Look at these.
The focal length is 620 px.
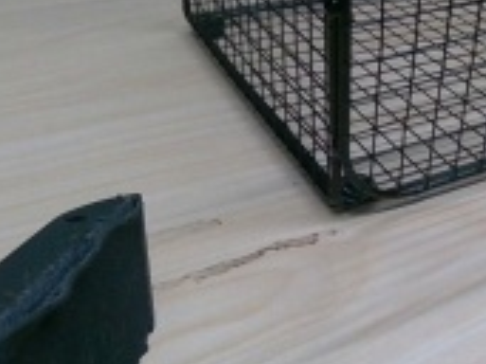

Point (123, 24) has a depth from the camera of 16.0 in.
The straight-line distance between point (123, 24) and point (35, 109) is 4.3 in.
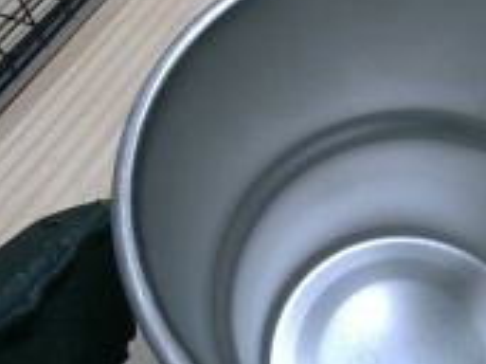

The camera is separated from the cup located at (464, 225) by 4.7 in.
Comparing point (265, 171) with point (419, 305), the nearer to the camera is point (265, 171).
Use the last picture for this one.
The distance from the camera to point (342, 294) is 4.7 in.
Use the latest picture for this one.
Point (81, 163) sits 7.2 in from the camera.
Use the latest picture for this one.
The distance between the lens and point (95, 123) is 7.5 in.
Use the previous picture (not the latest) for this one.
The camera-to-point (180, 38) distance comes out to 15.1 in.
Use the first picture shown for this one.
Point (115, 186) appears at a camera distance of 10.4 in.
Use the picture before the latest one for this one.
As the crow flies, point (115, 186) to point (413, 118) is 5.4 in.
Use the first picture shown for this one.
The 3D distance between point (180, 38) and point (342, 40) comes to 8.4 in.
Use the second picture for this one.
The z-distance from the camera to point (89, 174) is 7.1 in.
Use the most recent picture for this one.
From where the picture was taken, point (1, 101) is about 7.8 in away.
